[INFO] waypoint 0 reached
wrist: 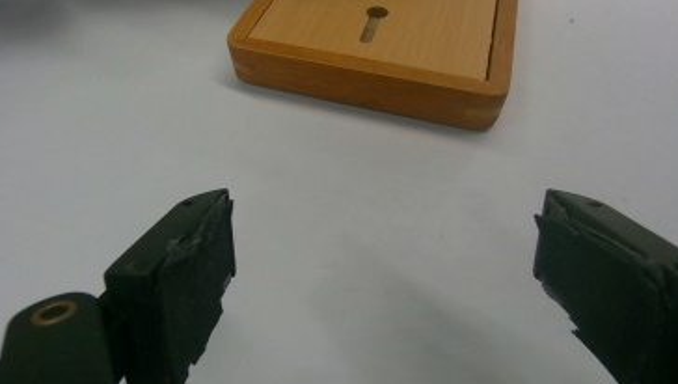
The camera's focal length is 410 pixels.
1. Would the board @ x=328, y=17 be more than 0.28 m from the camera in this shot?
no
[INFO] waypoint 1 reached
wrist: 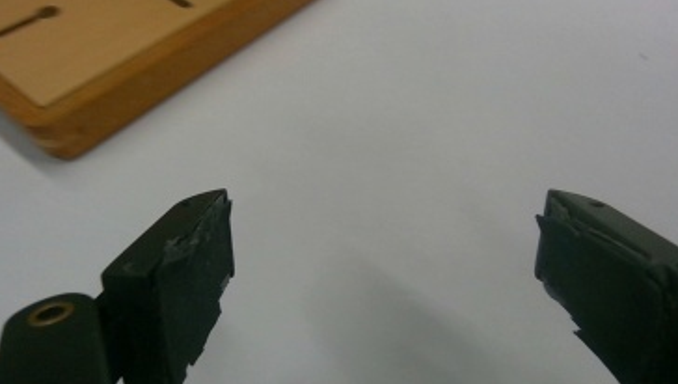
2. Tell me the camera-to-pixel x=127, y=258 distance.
About 0.067 m from the camera.
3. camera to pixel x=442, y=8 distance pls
Roughly 0.233 m from the viewpoint.
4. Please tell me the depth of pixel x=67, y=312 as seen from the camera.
0.062 m.
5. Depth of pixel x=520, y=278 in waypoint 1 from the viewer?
It's about 0.142 m away.
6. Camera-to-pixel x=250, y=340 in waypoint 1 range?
The camera is 0.128 m from pixel x=250, y=340 in waypoint 1.
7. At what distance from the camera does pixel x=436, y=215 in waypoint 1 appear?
Depth: 0.156 m.
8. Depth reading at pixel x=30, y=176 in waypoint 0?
Estimated at 0.164 m.
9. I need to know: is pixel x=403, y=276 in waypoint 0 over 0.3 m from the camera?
no
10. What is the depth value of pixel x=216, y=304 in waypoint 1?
0.085 m from the camera.
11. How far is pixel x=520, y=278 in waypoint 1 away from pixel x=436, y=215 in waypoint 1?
About 0.037 m, straight-line.
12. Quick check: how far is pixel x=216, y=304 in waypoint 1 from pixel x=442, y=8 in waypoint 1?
0.215 m
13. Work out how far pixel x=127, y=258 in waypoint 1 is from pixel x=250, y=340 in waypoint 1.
Estimated: 0.072 m.
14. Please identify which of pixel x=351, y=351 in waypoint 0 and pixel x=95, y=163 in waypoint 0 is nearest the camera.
Pixel x=351, y=351 in waypoint 0 is the nearer one.
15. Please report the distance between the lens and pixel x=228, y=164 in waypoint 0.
Its depth is about 0.167 m.
